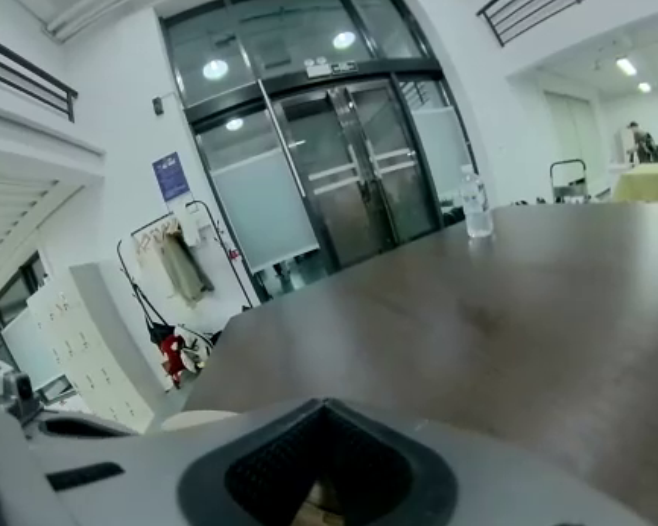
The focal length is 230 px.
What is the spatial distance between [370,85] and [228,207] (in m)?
2.372

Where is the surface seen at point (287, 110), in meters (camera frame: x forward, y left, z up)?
(2.527, 0.480, 1.853)

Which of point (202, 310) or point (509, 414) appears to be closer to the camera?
point (509, 414)

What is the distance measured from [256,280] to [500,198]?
11.362 feet

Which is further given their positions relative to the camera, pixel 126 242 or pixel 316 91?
pixel 316 91

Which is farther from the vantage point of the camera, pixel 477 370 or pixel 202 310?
pixel 202 310

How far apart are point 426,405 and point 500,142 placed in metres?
3.902

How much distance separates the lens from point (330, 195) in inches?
108.07

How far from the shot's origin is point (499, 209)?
0.837 meters

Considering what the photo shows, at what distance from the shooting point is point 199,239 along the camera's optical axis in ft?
6.501

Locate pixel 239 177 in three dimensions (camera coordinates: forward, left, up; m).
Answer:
(2.531, 1.034, 1.019)

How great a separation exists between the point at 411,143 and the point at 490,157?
111.8cm

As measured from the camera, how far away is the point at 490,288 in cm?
31.4

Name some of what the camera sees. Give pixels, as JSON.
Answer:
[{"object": "case", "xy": [196, 421]}]

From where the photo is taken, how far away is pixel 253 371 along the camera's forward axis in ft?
1.050

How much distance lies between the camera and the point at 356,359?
27.2cm

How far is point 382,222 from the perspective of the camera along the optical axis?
2899 millimetres

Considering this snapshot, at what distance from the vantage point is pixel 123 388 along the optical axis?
5.834ft
